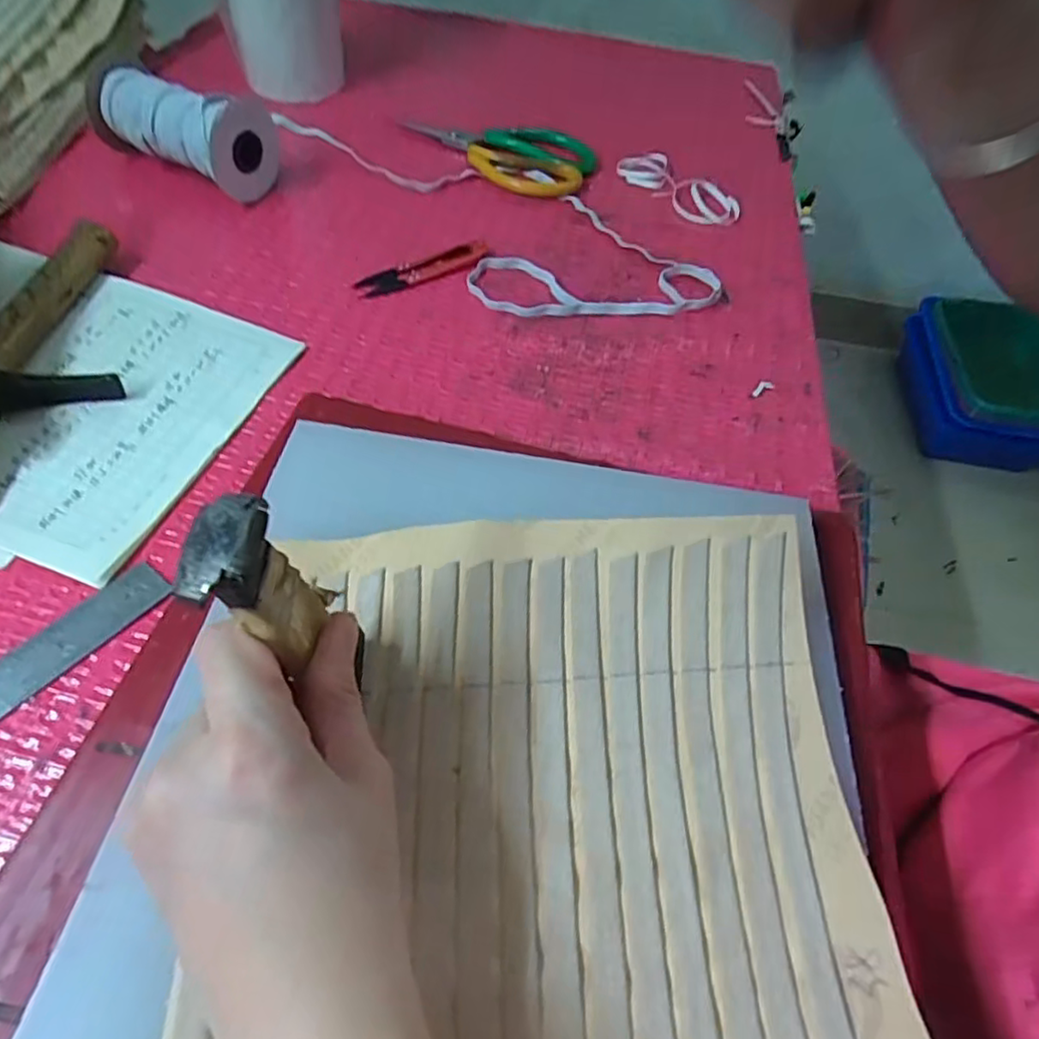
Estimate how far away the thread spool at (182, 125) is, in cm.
49.3
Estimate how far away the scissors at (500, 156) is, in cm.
53.1
